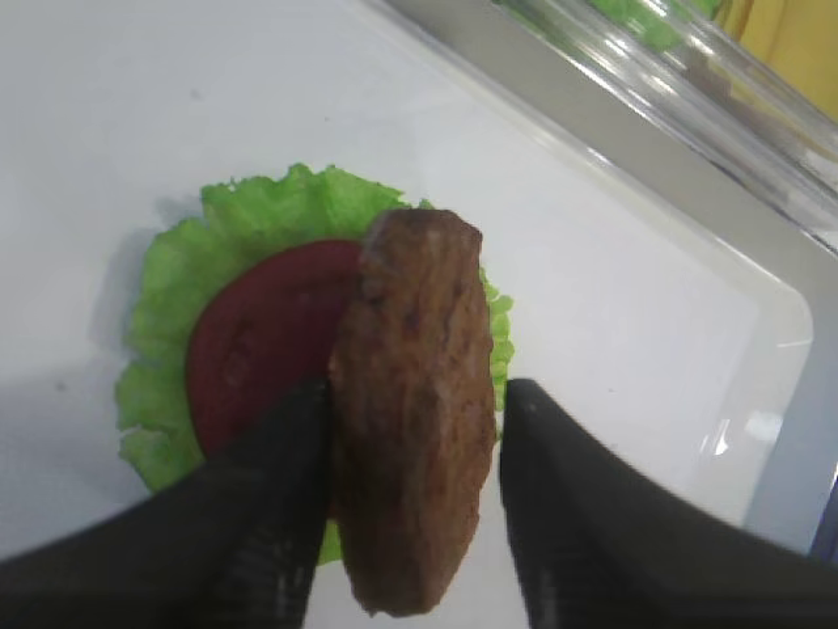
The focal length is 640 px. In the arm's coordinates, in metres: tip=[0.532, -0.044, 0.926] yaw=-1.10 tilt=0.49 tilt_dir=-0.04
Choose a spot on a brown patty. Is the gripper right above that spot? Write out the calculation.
Brown patty: pixel (411, 426)
Spot straight below the gripper: (420, 426)
Offset right in the picture ≈ -0.004 m
Offset up in the picture ≈ 0.002 m
Picture right, in the arm's axes = (cos(yaw), sin(yaw)) = (cos(-1.10), sin(-1.10)) = (0.454, -0.891)
Picture up, in the arm's axes = (-sin(yaw), cos(yaw)) = (0.891, 0.454)
Move = offset right × picture right + offset up × picture up = -0.004 × (0.454, -0.891) + 0.002 × (0.891, 0.454) = (0.000, 0.004) m
New position = tip + move = (0.532, -0.044) + (0.000, 0.004) = (0.532, -0.040) m
Length of the move = √(0.000² + 0.004²) = 0.004 m
Lined up (within 0.02 m)? 0.004 < 0.02, so yes
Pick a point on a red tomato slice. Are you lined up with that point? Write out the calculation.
Red tomato slice: pixel (254, 349)
Spot straight below the gripper: (420, 426)
Offset right in the picture ≈ -0.030 m
Offset up in the picture ≈ 0.012 m
Picture right, in the arm's axes = (cos(yaw), sin(yaw)) = (cos(-1.10), sin(-1.10)) = (0.454, -0.891)
Picture up, in the arm's axes = (-sin(yaw), cos(yaw)) = (0.891, 0.454)
Move = offset right × picture right + offset up × picture up = -0.030 × (0.454, -0.891) + 0.012 × (0.891, 0.454) = (-0.003, 0.032) m
New position = tip + move = (0.532, -0.044) + (-0.003, 0.032) = (0.529, -0.012) m
Length of the move = √((-0.003)² + 0.032²) = 0.032 m
Lined up (within 0.02 m)? 0.032 ≥ 0.02, so no
